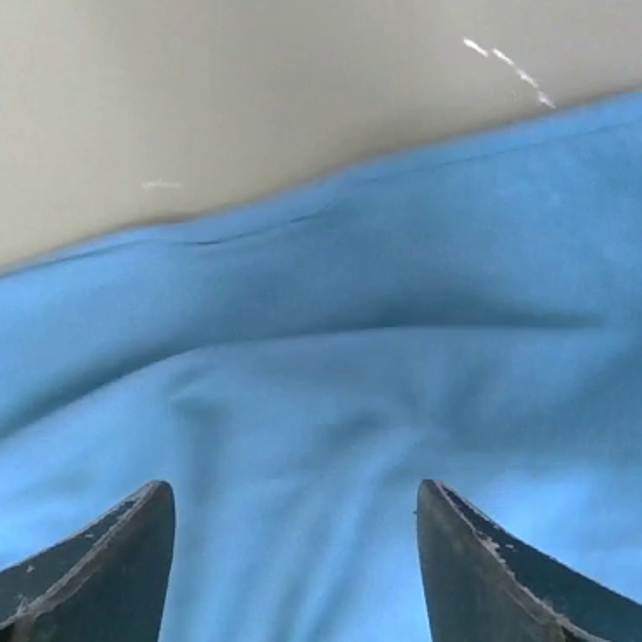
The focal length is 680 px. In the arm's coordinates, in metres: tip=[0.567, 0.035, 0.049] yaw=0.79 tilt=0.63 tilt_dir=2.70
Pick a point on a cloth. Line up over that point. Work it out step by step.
Cloth: pixel (585, 317)
Going straight down, the gripper lands at: (318, 455)
Error right in the picture ≈ 0.060 m
Error up in the picture ≈ 0.038 m
Picture right, in the arm's axes = (cos(yaw), sin(yaw)) = (cos(0.79), sin(0.79)) = (0.704, 0.710)
Picture up, in the arm's axes = (-sin(yaw), cos(yaw)) = (-0.710, 0.704)
Move = error right * picture right + error up * picture up = 0.060 * (0.704, 0.710) + 0.038 * (-0.710, 0.704) = (0.015, 0.069) m
Goal = tip + move = (0.567, 0.035) + (0.015, 0.069) = (0.582, 0.104) m
Length of the move = sqrt(0.015^2 + 0.069^2) = 0.071 m
Lined up already (within 0.02 m)? 0.071 >= 0.02, so no
